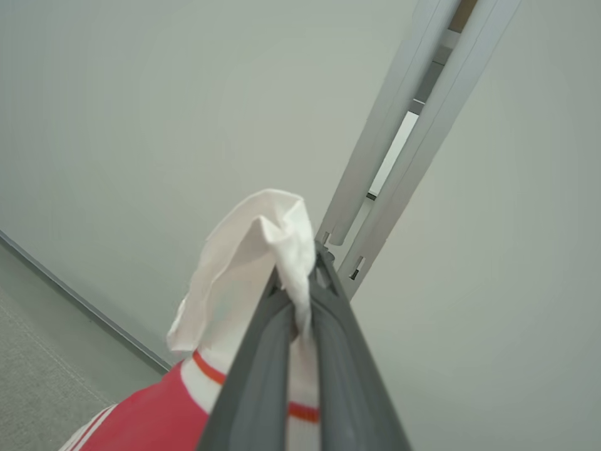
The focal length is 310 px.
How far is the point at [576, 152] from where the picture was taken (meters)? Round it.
0.29 meters
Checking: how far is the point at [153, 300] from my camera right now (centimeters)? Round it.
57 centimeters
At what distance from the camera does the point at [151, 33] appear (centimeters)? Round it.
43 centimeters
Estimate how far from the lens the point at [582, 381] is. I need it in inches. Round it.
13 inches
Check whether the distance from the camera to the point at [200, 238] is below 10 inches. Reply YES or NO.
NO
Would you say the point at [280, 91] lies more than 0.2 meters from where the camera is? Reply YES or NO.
YES
